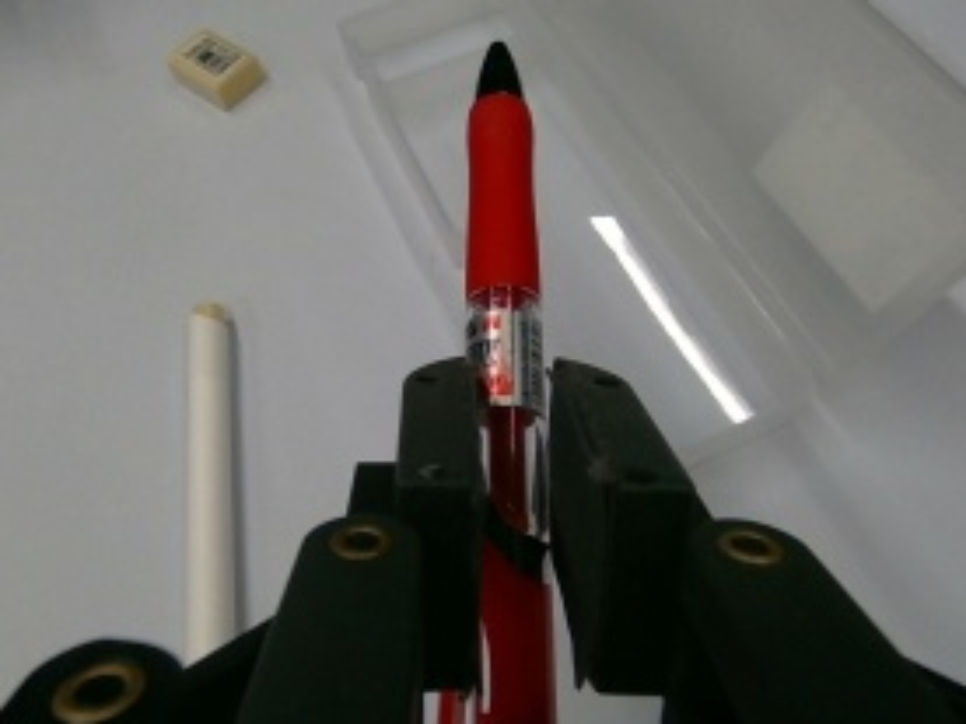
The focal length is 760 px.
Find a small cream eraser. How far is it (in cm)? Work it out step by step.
Pixel: (215, 68)
Edges: (182, 46), (249, 90)
Apparent span = sqrt((249 - 182)**2 + (90 - 46)**2) = 80 px
Physical span ~ 3.3 cm
Depth = focal length * physical span / apparent span = 760 * 3.3 / 80 = 31.4 cm
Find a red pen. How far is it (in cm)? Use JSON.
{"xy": [502, 278], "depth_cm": 9.6}
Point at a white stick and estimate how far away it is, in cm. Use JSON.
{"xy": [208, 327], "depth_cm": 24.3}
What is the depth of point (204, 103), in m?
0.309
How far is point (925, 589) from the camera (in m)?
0.192
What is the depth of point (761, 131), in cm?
21.3
